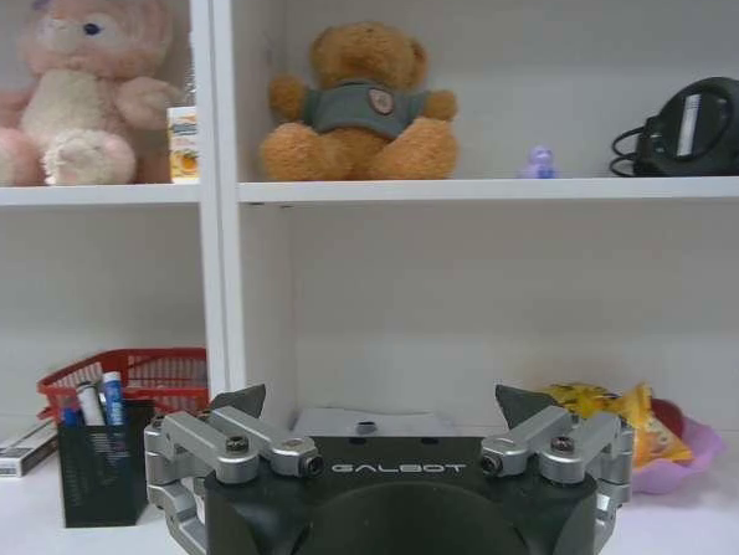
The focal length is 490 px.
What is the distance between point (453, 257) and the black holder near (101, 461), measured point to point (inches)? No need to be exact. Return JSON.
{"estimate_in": 20}

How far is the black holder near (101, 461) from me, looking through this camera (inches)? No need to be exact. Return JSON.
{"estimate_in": 19}

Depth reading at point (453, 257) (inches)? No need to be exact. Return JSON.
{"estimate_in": 28}

